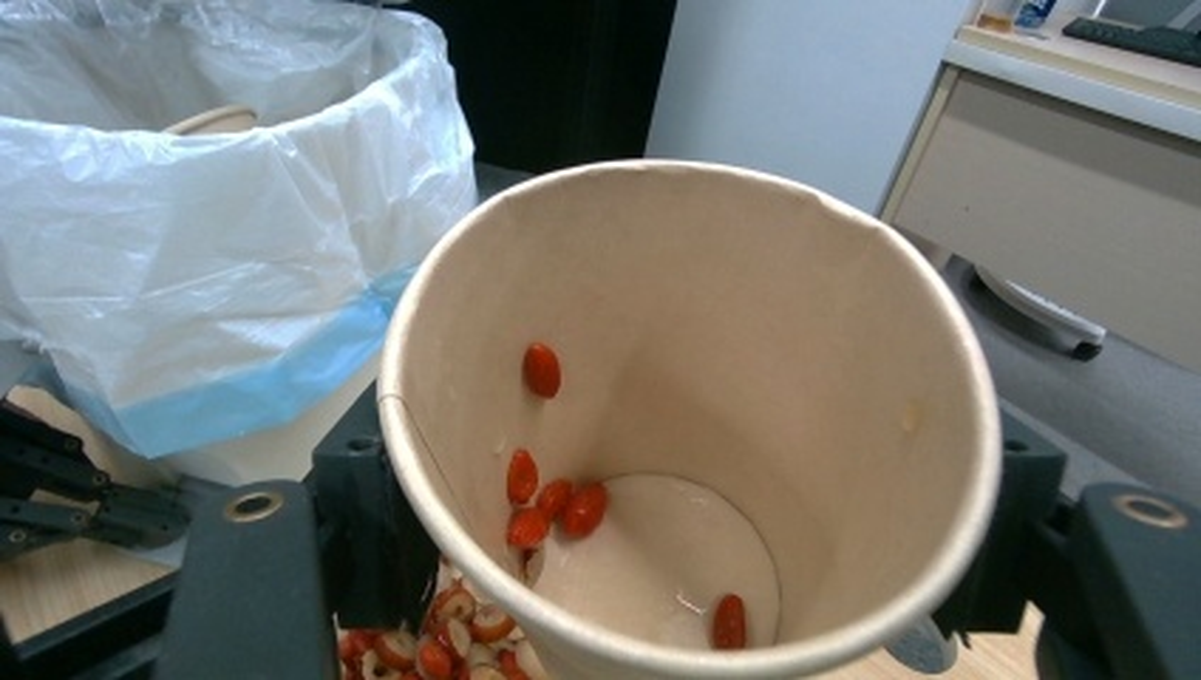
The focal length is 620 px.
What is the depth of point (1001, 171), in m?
1.230
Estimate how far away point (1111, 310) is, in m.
1.164
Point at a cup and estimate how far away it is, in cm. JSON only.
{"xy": [689, 412], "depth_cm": 15.5}
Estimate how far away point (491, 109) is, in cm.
146.7
